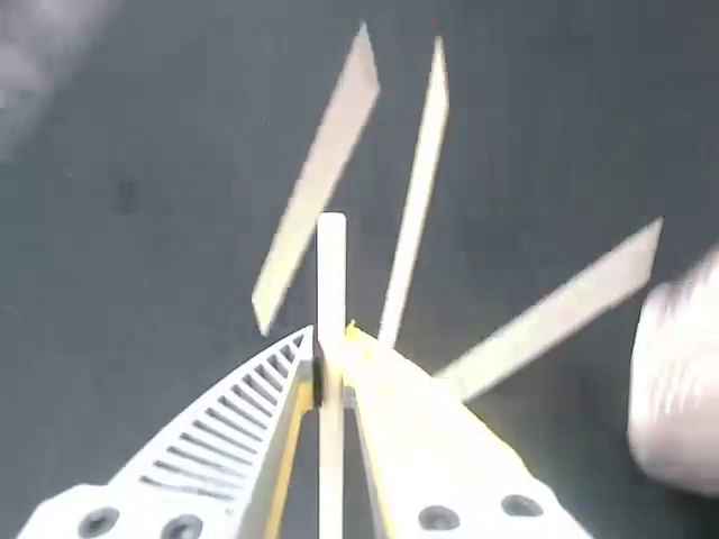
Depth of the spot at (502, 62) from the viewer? 36.8 cm.
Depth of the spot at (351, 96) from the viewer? 38.2 cm.
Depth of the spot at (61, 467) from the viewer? 30.7 cm.
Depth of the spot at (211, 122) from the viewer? 39.4 cm.
